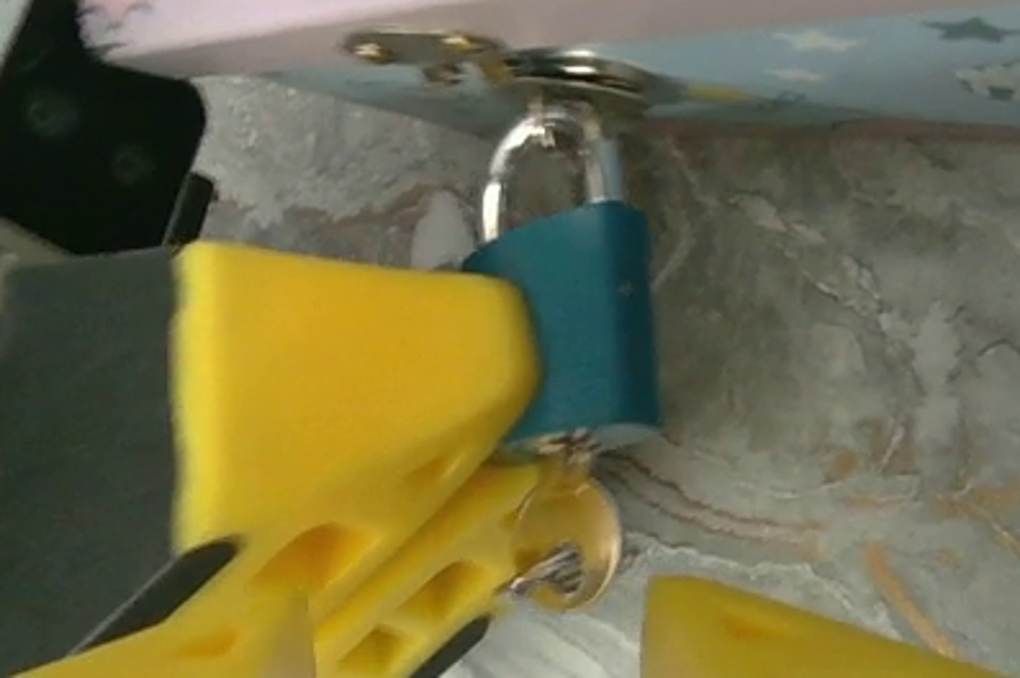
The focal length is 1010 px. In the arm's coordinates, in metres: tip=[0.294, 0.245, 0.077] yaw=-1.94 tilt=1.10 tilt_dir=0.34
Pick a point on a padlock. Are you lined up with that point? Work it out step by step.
Padlock: pixel (576, 309)
Spot straight below the gripper: (844, 605)
Error right in the image ≈ 0.005 m (measured parallel to the ground, though from here the point appears left of the landing spot)
Error up in the image ≈ 0.032 m
Image right, in the arm's axes = (cos(yaw), sin(yaw)) = (cos(-1.94), sin(-1.94)) = (-0.361, -0.933)
Image up, in the arm's axes = (-sin(yaw), cos(yaw)) = (0.933, -0.361)
Move = error right · image right + error up · image up = 0.005 · (-0.361, -0.933) + 0.032 · (0.933, -0.361) = (0.028, -0.016) m
Goal = tip + move = (0.294, 0.245) + (0.028, -0.016) = (0.322, 0.229) m
Length of the move = √(0.028² + (-0.016)²) = 0.032 m
Lined up (within 0.02 m)? 0.032 ≥ 0.02, so no
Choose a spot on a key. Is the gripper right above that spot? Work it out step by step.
Key: pixel (574, 543)
Spot straight below the gripper: (844, 605)
Error right in the image ≈ -0.021 m
Error up in the image ≈ 0.009 m
Image right, in the arm's axes = (cos(yaw), sin(yaw)) = (cos(-1.94), sin(-1.94)) = (-0.361, -0.933)
Image up, in the arm's axes = (-sin(yaw), cos(yaw)) = (0.933, -0.361)
Move = error right · image right + error up · image up = -0.021 · (-0.361, -0.933) + 0.009 · (0.933, -0.361) = (0.016, 0.016) m
Goal = tip + move = (0.294, 0.245) + (0.016, 0.016) = (0.310, 0.261) m
Length of the move = √(0.016² + 0.016²) = 0.023 m
Lined up (within 0.02 m)? 0.023 ≥ 0.02, so no
